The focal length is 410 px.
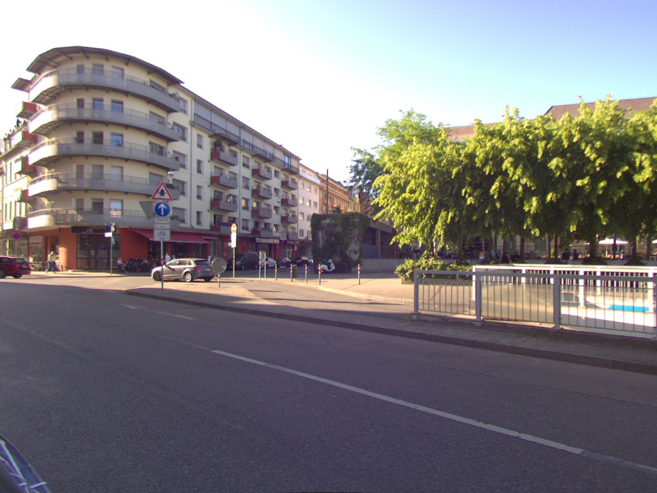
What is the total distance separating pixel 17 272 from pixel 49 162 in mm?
14621

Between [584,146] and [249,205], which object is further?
[249,205]

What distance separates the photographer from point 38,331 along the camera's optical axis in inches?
299

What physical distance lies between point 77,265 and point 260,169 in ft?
90.7

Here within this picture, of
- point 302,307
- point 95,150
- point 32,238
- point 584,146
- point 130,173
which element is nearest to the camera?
point 302,307

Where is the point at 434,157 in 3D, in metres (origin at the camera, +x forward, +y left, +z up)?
(18.44, -4.78, 3.90)

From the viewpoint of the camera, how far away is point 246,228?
186 feet

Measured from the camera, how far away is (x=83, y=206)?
3468 centimetres

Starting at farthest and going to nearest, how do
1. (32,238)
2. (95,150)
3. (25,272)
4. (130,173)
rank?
(32,238)
(130,173)
(95,150)
(25,272)

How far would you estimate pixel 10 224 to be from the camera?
48.5m

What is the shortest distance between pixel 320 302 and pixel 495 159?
1028 centimetres

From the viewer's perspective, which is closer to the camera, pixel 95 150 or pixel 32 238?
pixel 95 150

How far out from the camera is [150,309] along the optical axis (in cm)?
1133

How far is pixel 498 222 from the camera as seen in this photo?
690 inches

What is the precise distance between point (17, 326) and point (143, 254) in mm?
31590

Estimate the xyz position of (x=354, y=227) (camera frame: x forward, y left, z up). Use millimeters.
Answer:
(34725, -2230, 1583)

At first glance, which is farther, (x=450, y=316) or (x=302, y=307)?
(x=302, y=307)

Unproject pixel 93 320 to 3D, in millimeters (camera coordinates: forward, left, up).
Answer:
(9040, 5172, -1583)

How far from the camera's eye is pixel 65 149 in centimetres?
3357

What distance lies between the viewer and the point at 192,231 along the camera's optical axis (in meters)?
43.2

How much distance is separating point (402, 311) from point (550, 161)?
9.88 meters

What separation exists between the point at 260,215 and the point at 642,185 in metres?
46.6

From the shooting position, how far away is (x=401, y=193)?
64.6 ft
